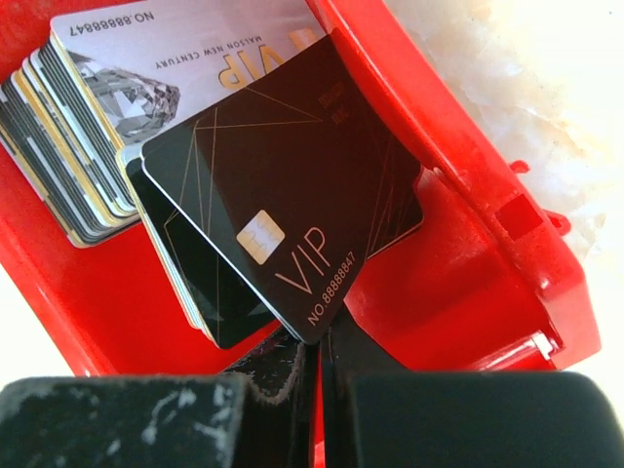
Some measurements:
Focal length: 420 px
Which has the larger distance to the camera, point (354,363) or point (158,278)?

Point (158,278).

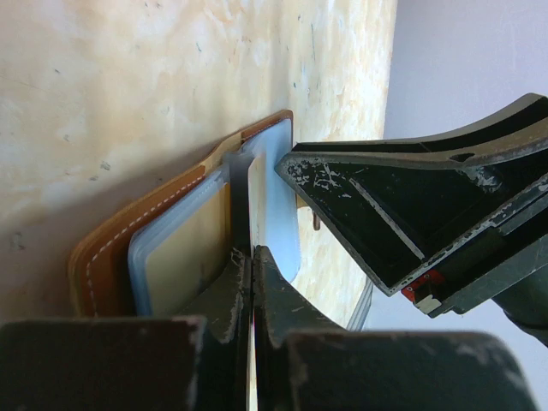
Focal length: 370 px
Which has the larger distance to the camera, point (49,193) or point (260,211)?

Point (260,211).

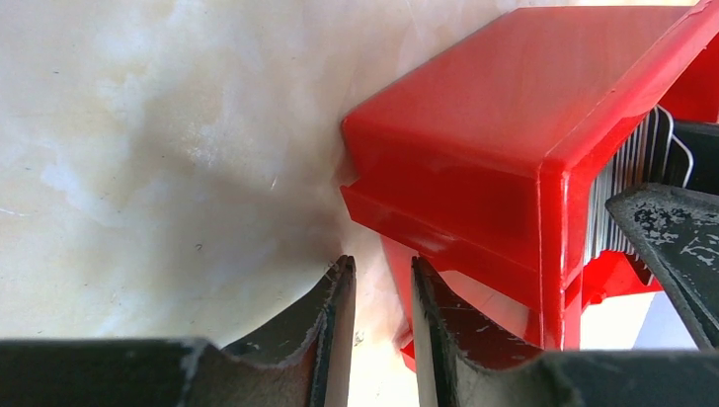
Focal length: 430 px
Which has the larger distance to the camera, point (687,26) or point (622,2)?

Point (622,2).

